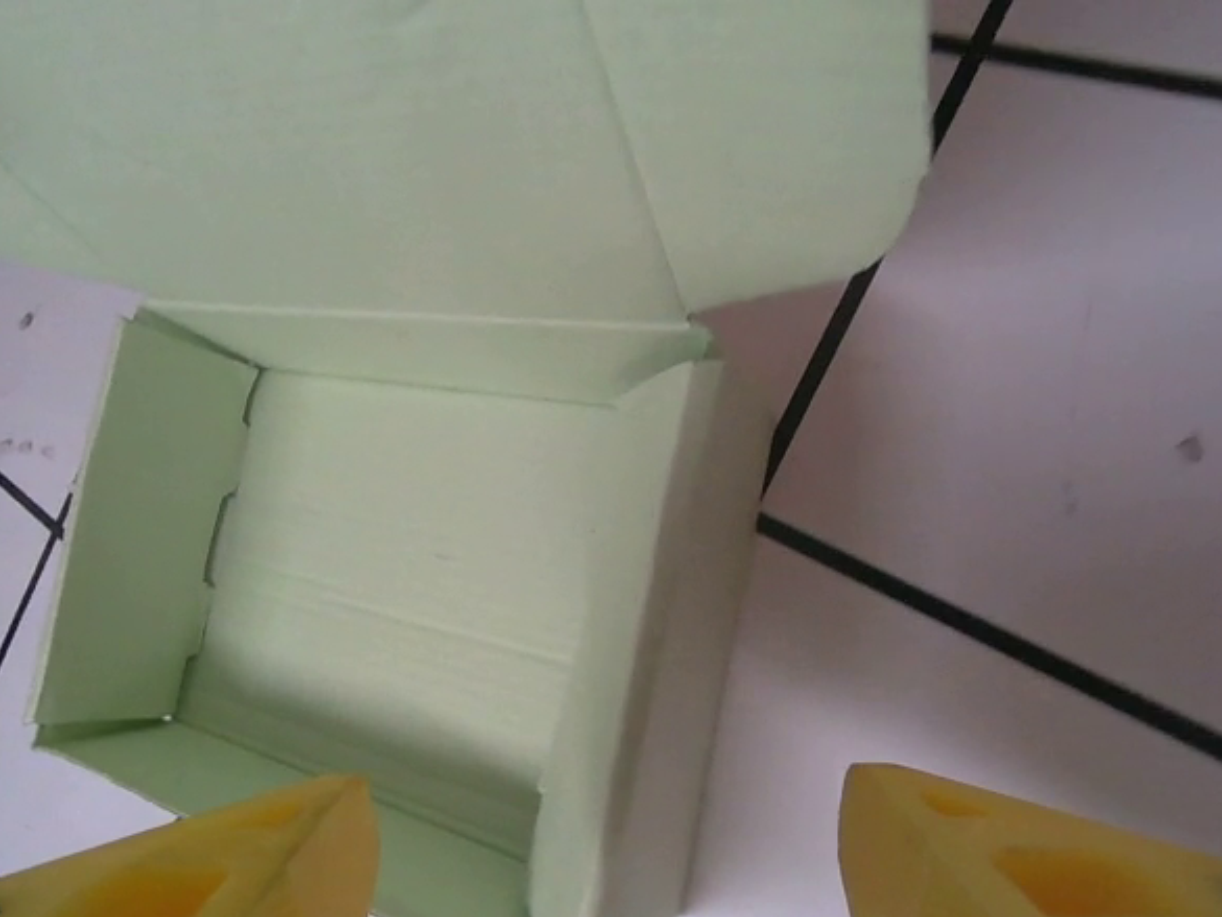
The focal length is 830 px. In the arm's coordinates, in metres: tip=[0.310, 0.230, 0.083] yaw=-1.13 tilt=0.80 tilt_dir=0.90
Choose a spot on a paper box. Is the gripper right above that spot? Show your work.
Paper box: pixel (412, 521)
Going straight down, the gripper lands at: (762, 766)
Error right in the image ≈ -0.081 m
Error up in the image ≈ 0.056 m
Image right, in the arm's axes = (cos(yaw), sin(yaw)) = (cos(-1.13), sin(-1.13)) = (0.427, -0.904)
Image up, in the arm's axes = (-sin(yaw), cos(yaw)) = (0.904, 0.427)
Move = error right * image right + error up * image up = -0.081 * (0.427, -0.904) + 0.056 * (0.904, 0.427) = (0.016, 0.097) m
New position = tip + move = (0.310, 0.230) + (0.016, 0.097) = (0.326, 0.327) m
Distance to move = sqrt(0.016^2 + 0.097^2) = 0.098 m
Lined up (within 0.02 m)? 0.098 >= 0.02, so no
